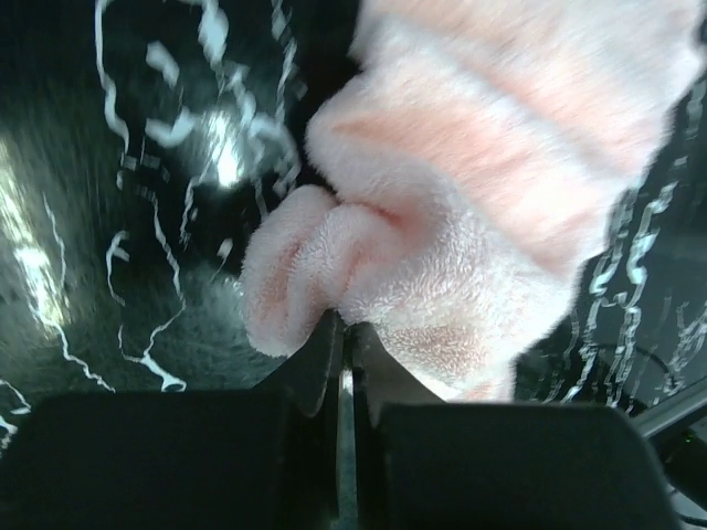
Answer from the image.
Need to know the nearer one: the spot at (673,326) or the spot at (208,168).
The spot at (208,168).
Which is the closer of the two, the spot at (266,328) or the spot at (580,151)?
The spot at (266,328).
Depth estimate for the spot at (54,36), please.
0.125 m.
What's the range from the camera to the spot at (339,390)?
0.088 m.
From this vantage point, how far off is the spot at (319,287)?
0.141 m.
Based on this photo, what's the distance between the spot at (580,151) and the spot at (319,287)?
0.122 m.
